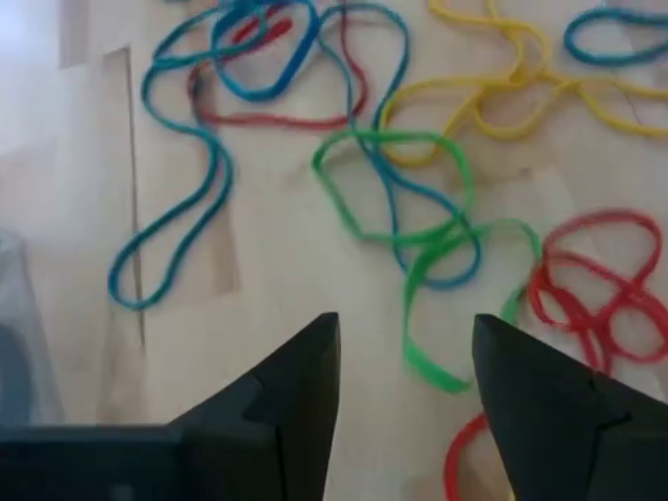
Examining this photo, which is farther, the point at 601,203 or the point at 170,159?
the point at 170,159

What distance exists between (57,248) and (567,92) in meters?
0.231

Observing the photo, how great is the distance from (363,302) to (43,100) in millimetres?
212

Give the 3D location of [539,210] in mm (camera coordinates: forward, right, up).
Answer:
(160, 75, 15)

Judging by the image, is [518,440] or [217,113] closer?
[518,440]

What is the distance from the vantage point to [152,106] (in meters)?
0.229

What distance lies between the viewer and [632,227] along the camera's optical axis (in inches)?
5.86

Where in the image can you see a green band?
[433,301]

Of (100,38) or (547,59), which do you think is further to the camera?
(100,38)

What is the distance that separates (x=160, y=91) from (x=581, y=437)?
0.769 feet

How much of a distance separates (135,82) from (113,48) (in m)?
0.033

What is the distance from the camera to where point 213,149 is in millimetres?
209

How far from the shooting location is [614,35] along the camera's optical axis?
0.576 feet

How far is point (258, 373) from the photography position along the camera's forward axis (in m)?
0.075

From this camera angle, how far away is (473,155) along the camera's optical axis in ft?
0.573

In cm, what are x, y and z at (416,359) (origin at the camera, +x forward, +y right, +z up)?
(15.4, 2.9, -3.8)

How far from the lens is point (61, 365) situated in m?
0.192

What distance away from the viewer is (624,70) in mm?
170
